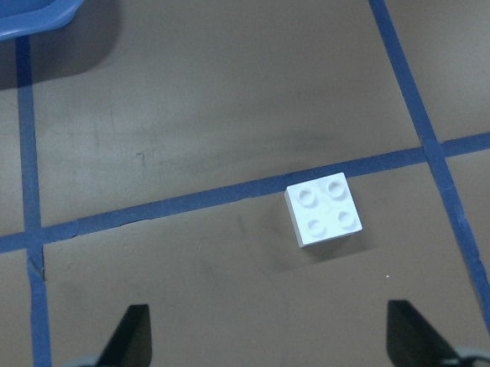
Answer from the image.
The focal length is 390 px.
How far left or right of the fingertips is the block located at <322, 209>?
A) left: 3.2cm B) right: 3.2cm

B

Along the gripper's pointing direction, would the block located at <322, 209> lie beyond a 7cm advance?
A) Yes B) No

B

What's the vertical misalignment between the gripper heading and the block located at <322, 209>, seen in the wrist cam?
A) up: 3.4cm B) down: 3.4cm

A

